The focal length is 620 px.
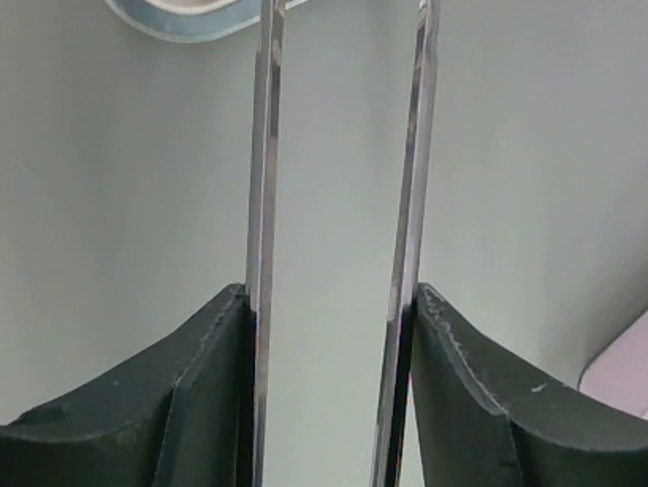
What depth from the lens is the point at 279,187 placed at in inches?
10.06

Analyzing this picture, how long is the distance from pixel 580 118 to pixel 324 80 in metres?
0.11

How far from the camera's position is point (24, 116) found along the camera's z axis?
23.9 cm

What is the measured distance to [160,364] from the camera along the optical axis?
9.6cm

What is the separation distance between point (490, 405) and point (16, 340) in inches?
9.72

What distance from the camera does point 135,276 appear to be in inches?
10.42

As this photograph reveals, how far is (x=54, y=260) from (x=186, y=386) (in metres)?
0.20

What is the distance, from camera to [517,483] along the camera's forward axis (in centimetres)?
6.5

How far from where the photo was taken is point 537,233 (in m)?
0.27

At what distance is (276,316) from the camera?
10.85 inches

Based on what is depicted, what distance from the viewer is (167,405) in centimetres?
8.0

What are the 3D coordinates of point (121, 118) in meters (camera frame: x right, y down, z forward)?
(-0.080, -0.049, 0.242)

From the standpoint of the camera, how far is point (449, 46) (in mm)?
242

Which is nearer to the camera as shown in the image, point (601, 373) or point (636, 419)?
point (636, 419)

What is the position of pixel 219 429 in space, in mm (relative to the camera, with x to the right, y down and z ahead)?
(-18, 33, 110)

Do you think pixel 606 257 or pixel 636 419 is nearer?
pixel 636 419

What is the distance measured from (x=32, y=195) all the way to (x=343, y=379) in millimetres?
156

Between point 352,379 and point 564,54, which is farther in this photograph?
point 352,379

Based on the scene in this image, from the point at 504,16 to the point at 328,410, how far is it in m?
0.19

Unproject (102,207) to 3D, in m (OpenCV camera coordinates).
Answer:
(-0.091, -0.015, 0.253)

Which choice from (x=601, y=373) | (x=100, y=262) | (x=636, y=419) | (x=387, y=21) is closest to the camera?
(x=636, y=419)

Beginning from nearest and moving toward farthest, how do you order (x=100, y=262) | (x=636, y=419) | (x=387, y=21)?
1. (x=636, y=419)
2. (x=387, y=21)
3. (x=100, y=262)

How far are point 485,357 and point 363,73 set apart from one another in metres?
0.17
